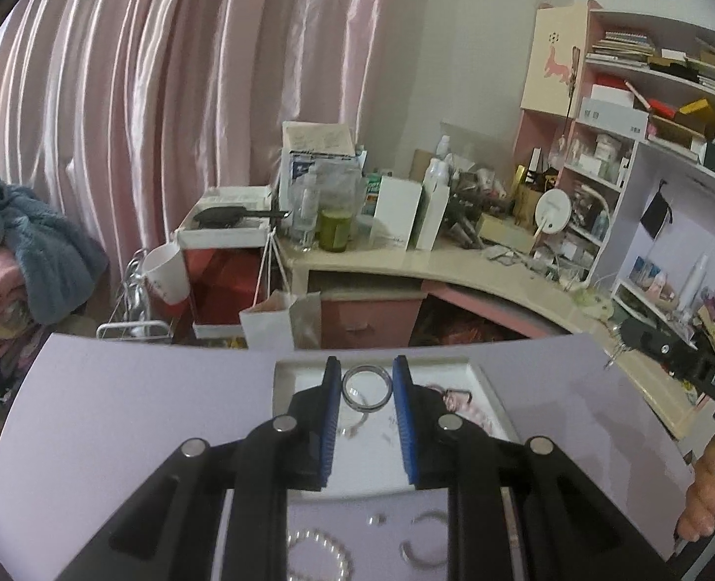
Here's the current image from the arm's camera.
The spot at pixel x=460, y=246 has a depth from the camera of 93.8 cm.
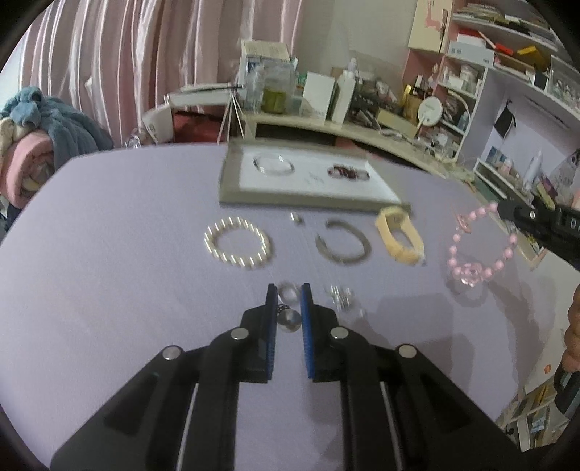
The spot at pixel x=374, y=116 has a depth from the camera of 93.0 cm.
